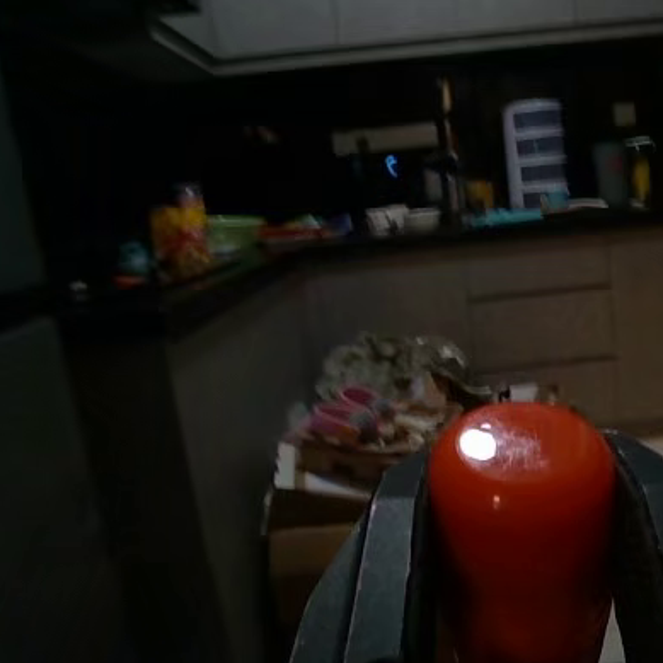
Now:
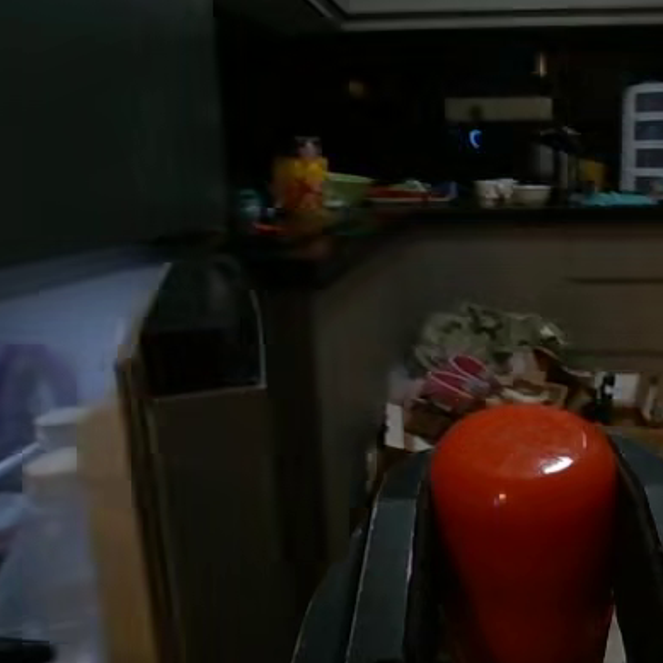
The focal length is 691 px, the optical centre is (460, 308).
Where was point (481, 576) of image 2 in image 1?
on the gripper
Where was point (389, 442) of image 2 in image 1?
[278, 482]
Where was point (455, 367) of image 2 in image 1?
[345, 399]
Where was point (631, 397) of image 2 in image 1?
hidden
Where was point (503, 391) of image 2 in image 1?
[396, 417]
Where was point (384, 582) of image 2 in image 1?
on the gripper
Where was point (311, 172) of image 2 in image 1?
[188, 220]
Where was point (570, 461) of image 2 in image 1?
on the gripper
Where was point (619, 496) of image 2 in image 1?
on the gripper
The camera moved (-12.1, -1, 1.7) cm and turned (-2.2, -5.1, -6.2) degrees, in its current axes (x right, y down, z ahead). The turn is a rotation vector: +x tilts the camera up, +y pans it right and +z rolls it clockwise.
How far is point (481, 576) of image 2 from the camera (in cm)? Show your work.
Match in image 1: it moves with the camera, so can't triangulate
Depth by eye ~ 8.5 cm
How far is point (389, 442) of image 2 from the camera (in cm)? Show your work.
Match in image 1: (278, 482)
Lens distortion: small
Corrected for the turn = (278, 482) rotated by (2.2, 5.1, 6.2) degrees = (328, 434)
Parallax in x = 328 - 389 = -61 px
Pixels from centre = 328 - 460 = -132 px
Depth = (focal length * move right - pixels from centre * move ahead) / parallax = (691 * (-12.1) - (-132) * 1.7) / (-61) = (-8361.1 - (-224.4)) / (-61) = -8136.7 / (-61) = 133.4 cm
